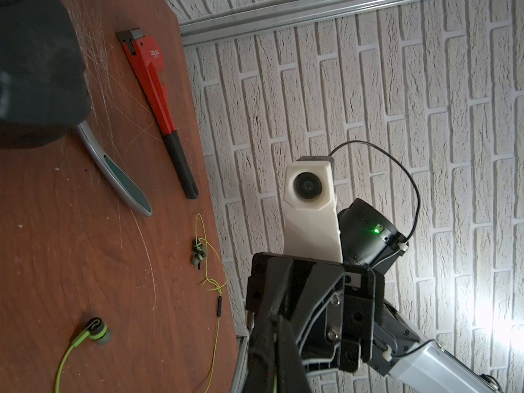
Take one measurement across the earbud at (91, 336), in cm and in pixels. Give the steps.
Real size: about 2.0 cm
Endpoints: (83, 329), (102, 345)
Size in the image = sqrt((102 - 83)^2 + (345 - 329)^2) = 25 px
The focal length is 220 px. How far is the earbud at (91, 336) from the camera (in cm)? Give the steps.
Distance from the camera = focal length * real size / size in the image = 220 * 2.0 / 25 = 17.6 cm
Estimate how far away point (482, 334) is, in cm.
58.1
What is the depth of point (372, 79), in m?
0.495
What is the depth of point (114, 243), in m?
0.210
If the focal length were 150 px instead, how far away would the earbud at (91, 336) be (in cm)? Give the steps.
Distance from the camera = focal length * real size / size in the image = 150 * 2.0 / 25 = 12.0 cm
